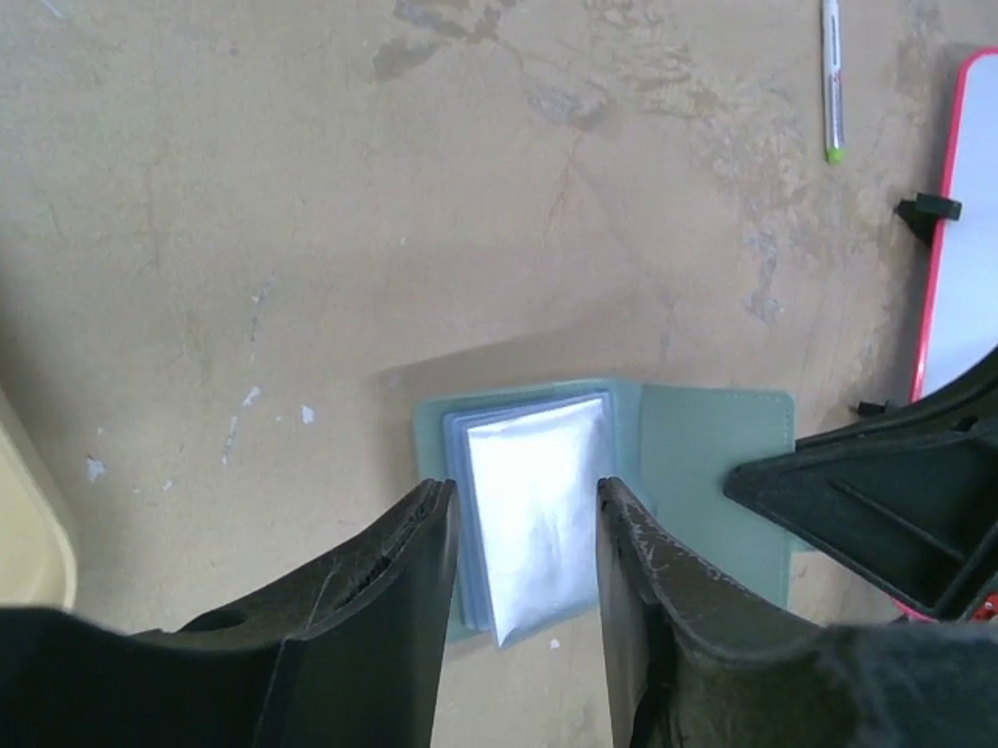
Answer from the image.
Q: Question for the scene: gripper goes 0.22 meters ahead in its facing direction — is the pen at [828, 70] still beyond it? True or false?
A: True.
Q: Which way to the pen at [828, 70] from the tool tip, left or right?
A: Right.
